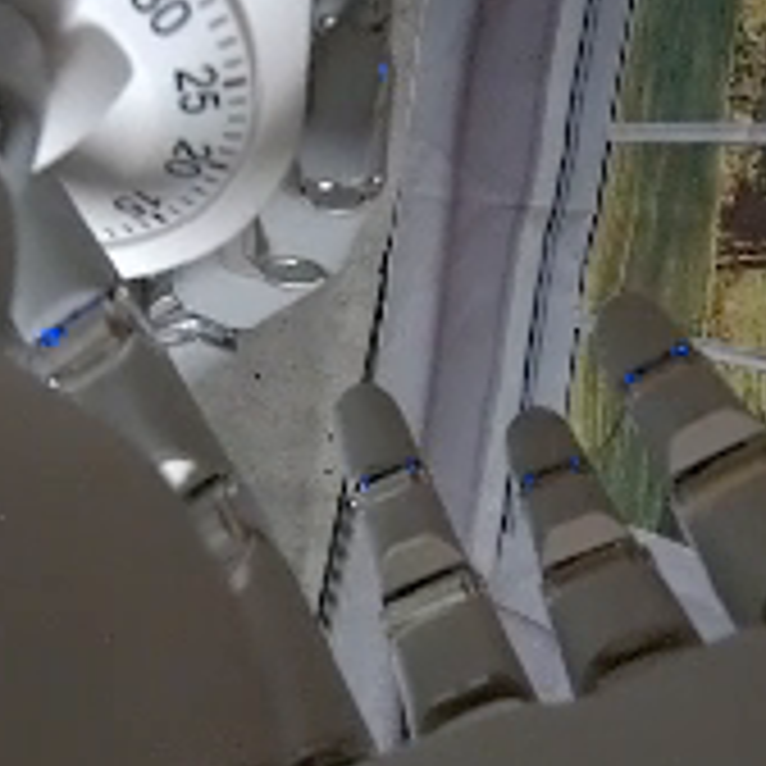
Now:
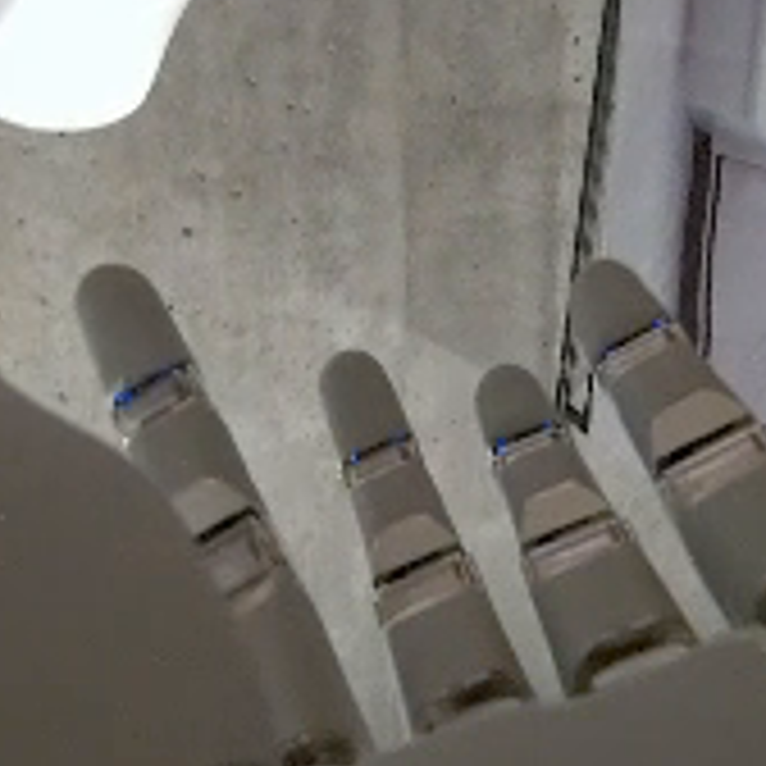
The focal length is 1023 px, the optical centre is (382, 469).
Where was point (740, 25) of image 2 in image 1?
[465, 466]
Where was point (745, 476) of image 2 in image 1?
on the gripper
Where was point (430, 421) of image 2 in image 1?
out of view
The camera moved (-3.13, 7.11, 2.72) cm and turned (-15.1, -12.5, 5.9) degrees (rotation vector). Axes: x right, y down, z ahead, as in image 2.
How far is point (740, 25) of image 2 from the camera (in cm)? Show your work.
Same point in image 1: (465, 466)
Lens distortion: small, but non-square pixels can throw off triangulation
Depth by eye ≈ 79.5 cm
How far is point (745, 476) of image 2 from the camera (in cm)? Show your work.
Same point in image 1: it moves with the camera, so can't triangulate
Depth by eye ≈ 10.4 cm
